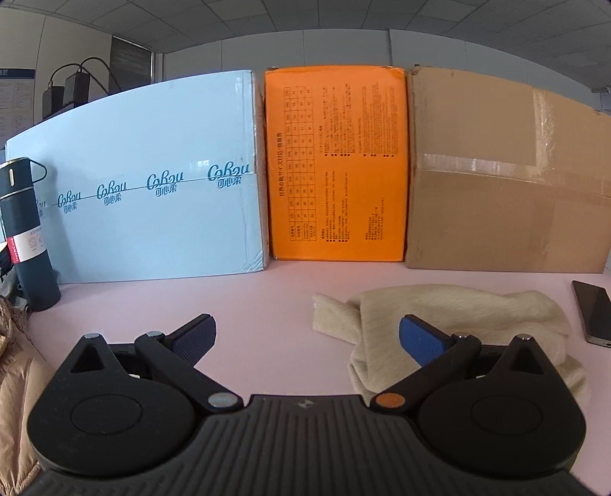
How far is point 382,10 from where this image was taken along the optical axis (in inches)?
98.72

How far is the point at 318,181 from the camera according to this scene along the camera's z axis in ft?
1.305

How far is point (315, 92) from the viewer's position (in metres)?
0.354

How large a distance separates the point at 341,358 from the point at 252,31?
431.5 centimetres

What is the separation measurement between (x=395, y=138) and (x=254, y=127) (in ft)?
0.621

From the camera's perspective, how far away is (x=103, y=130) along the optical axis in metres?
0.295

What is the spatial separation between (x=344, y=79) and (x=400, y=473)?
16.27 inches

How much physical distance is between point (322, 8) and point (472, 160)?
358.1 centimetres

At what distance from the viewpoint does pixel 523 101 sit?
0.270m

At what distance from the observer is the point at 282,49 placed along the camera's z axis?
3.305 m

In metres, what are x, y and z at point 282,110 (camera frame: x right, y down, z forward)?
(-0.033, -0.198, 0.369)

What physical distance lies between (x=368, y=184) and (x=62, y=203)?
1.540 ft

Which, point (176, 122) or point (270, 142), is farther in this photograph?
point (270, 142)

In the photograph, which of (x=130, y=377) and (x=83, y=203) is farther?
(x=83, y=203)

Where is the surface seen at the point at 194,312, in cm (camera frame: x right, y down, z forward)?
(-13.0, 7.1, 30.8)

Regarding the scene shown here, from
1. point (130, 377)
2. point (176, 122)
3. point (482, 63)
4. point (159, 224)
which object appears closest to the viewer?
point (130, 377)

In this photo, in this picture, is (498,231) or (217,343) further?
(498,231)

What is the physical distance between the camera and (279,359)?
0.236m

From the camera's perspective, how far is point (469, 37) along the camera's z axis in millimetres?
2786

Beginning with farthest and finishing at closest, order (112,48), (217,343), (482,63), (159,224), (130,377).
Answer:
(482,63) > (112,48) > (159,224) > (217,343) > (130,377)

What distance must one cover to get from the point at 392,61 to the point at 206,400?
4.360 m

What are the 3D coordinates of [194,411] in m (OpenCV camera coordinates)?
(-0.028, 0.041, 0.061)

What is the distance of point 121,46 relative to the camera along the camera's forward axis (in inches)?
87.93
